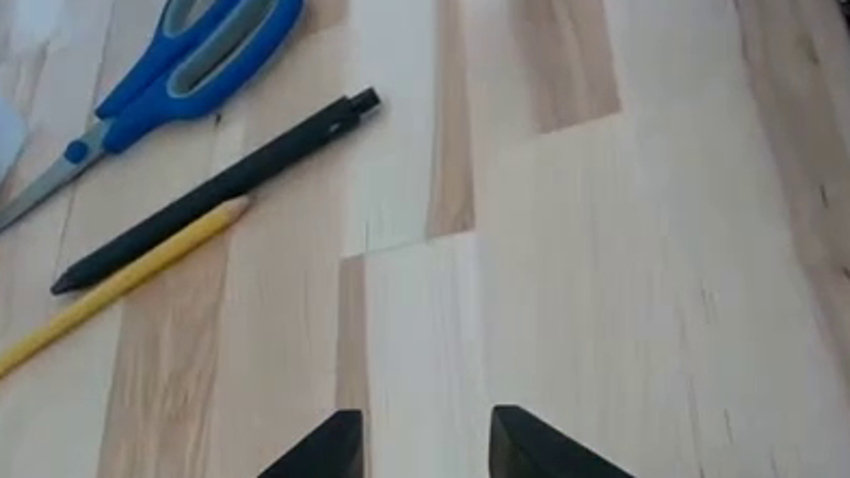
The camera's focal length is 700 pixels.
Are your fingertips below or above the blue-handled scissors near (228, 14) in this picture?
Below
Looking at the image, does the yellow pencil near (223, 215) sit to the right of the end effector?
Nope
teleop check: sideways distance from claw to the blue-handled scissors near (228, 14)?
Left 67 mm
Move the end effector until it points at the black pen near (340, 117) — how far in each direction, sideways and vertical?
Left 19 mm / up 39 mm
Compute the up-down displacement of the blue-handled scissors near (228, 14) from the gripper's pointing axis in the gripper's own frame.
Up 75 mm
